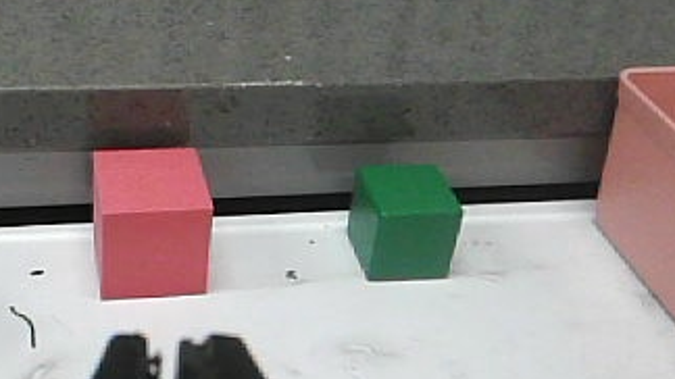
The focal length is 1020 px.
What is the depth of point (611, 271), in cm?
60.5
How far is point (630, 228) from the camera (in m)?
0.60
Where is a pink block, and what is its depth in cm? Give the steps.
Position in the image: (151, 192)
Edges: (151, 151), (155, 297)
Span in pixels = √((155 - 151)² + (297 - 151)²) = 146 px
Physical span ≈ 8.1 cm
Depth = focal length × physical span / span in pixels = 1020 × 8.1 / 146 = 56.6 cm
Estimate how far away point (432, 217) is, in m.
0.57
